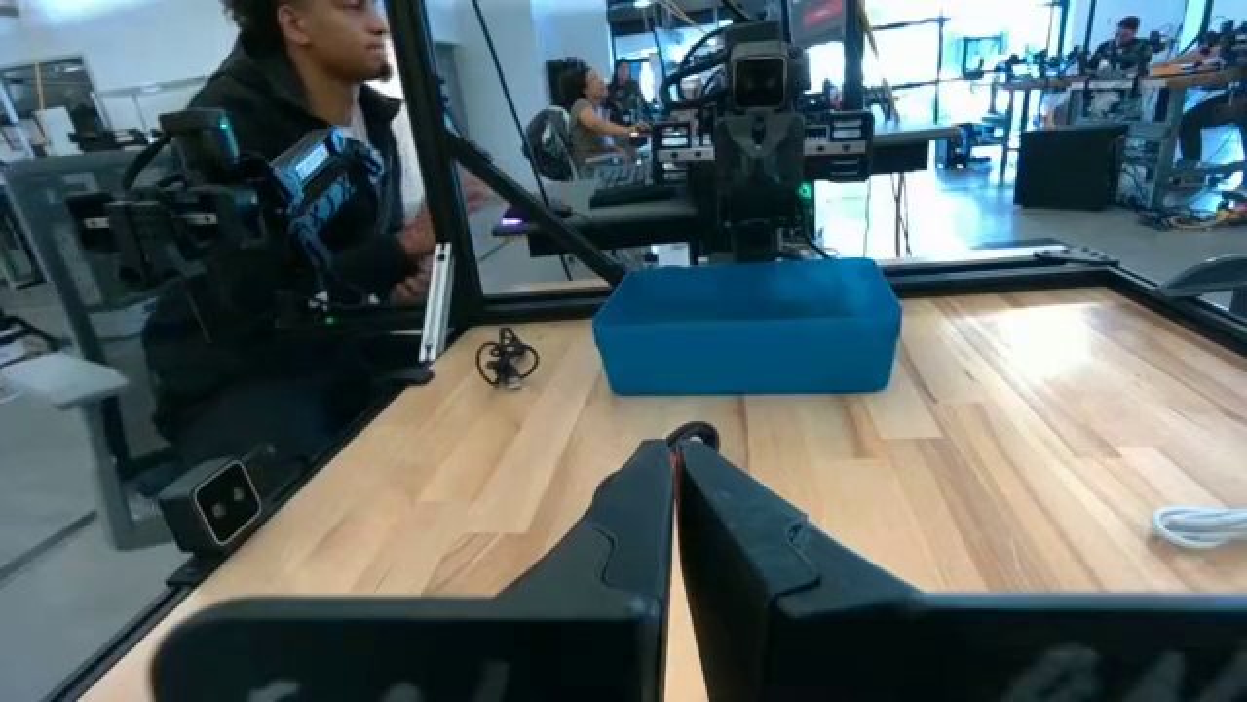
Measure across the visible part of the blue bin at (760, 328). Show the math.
Actual size ≈ 23.6 cm
Edge pixels: (595, 329), (899, 325)
Apparent size = √((899 - 595)² + (329 - 325)²) = 304 px
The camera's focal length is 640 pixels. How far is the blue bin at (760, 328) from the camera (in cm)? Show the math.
Distance from the camera = focal length · actual size / apparent size = 640 · 23.6 / 304 = 49.7 cm
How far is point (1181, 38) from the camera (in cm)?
333.3
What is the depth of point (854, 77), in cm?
107.1
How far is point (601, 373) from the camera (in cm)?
61.6
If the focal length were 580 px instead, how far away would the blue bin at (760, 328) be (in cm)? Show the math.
Distance from the camera = focal length · actual size / apparent size = 580 · 23.6 / 304 = 45.0 cm
